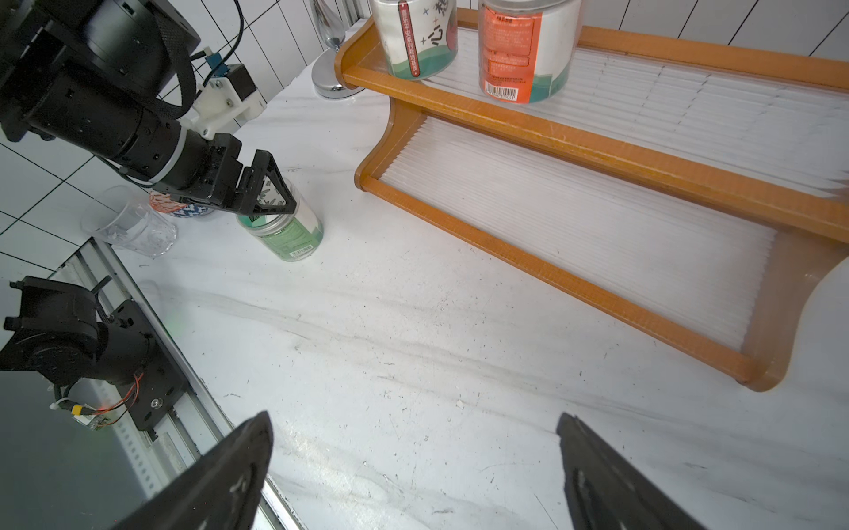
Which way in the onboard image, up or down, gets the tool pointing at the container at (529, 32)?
up
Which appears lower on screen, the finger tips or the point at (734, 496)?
the point at (734, 496)
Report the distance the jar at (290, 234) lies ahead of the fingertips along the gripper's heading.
12.1 inches
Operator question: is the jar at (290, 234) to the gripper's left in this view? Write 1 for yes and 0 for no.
1
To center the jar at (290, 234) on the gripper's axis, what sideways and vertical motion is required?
6.5 inches left, then 2.2 inches down
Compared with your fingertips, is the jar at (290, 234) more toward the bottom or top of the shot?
top
